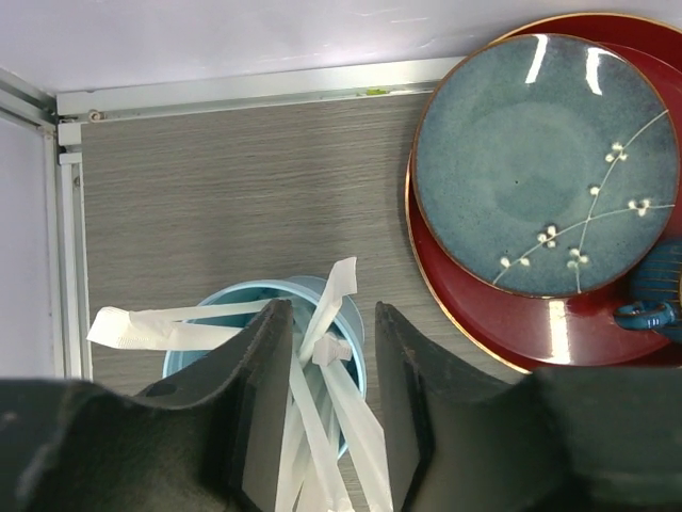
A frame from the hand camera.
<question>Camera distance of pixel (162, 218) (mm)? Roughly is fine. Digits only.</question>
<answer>375</answer>
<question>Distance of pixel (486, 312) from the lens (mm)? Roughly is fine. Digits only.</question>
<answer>349</answer>
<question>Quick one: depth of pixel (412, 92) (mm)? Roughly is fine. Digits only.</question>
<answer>370</answer>
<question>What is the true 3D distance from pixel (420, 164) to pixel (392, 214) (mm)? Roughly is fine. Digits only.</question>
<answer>52</answer>
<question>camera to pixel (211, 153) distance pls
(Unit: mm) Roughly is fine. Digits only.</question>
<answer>374</answer>
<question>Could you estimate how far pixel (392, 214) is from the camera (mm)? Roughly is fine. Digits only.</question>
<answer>365</answer>
